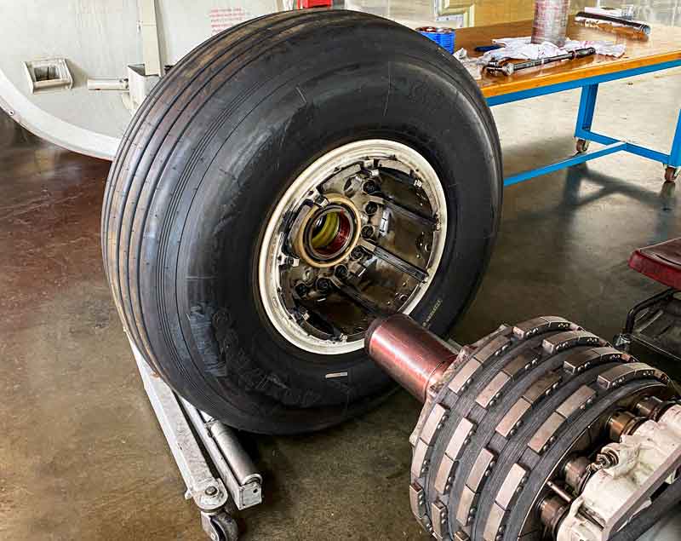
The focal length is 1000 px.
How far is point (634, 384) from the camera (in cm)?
191.5
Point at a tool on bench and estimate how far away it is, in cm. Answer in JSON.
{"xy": [539, 61], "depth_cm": 365.6}
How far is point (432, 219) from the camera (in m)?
2.575
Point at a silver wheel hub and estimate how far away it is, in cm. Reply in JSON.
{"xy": [351, 244], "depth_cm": 260.6}
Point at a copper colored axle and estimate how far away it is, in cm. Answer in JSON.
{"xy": [408, 353], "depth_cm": 222.2}
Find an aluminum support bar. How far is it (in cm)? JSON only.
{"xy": [181, 442], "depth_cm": 256.3}
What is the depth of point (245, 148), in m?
2.214
